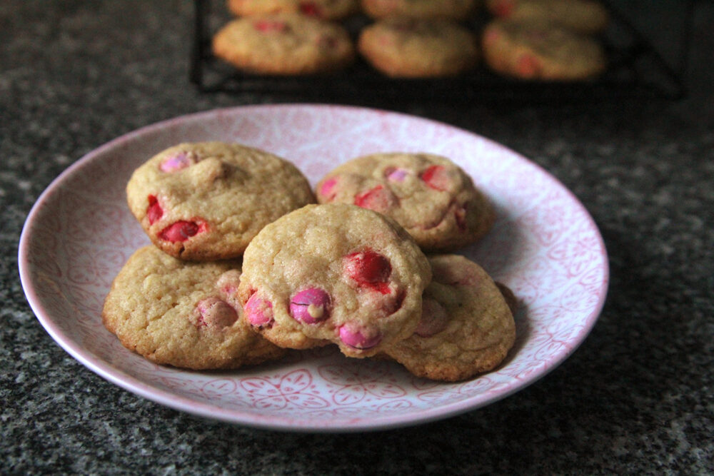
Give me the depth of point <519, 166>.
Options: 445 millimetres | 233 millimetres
445 millimetres
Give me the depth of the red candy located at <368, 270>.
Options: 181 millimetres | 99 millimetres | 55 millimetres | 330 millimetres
330 millimetres
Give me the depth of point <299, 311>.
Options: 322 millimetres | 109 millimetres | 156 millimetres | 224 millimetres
322 millimetres
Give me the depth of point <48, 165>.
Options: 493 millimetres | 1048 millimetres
493 millimetres
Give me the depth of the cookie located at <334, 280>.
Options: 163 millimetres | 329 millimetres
329 millimetres
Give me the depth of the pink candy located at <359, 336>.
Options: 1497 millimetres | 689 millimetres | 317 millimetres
317 millimetres
